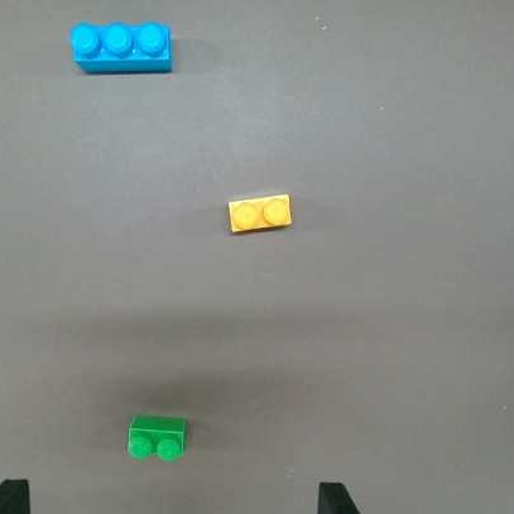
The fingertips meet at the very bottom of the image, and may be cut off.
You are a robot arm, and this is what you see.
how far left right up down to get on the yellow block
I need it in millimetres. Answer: Right 62 mm, up 129 mm
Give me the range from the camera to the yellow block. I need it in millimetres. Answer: 506 mm
